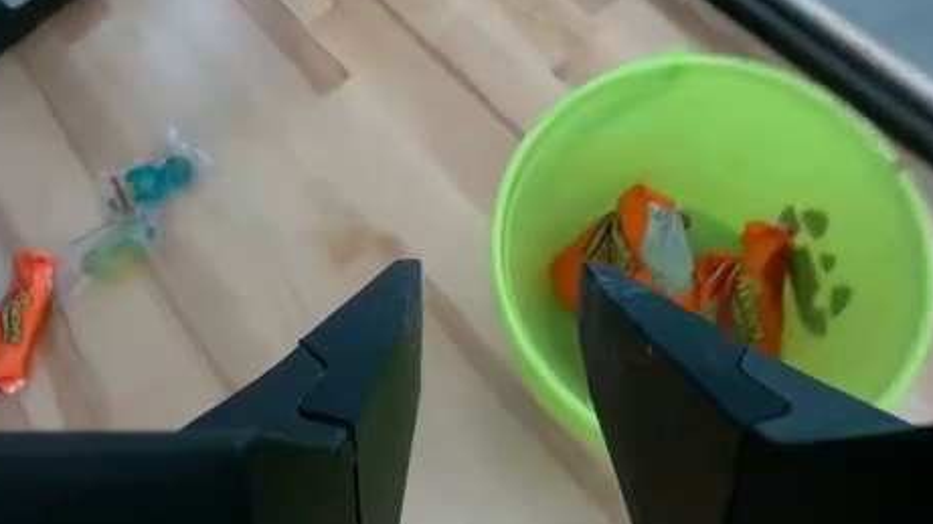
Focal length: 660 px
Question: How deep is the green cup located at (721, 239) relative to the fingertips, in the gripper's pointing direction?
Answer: 0.19 meters

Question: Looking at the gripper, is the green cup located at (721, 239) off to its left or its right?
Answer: right

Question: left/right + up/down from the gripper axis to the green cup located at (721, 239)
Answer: right: 0.12 meters; down: 0.08 meters

